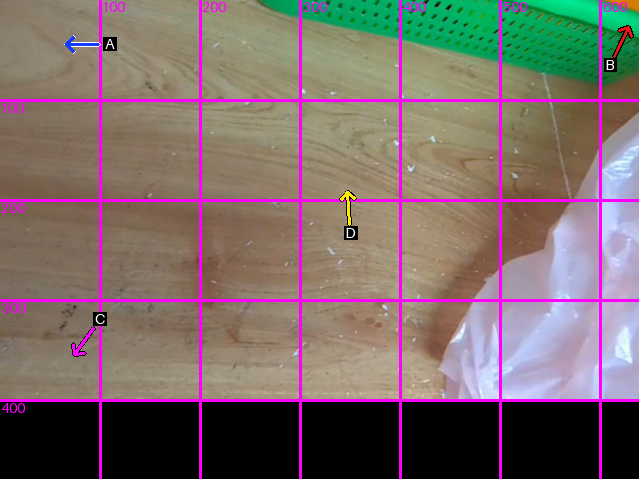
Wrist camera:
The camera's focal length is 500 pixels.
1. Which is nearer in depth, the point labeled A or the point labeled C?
The point labeled C.
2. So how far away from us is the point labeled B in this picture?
About 27.4 cm.
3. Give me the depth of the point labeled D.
About 29.6 cm.
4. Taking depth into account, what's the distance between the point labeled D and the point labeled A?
About 15.9 cm.
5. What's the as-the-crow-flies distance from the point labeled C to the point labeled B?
About 33.0 cm.
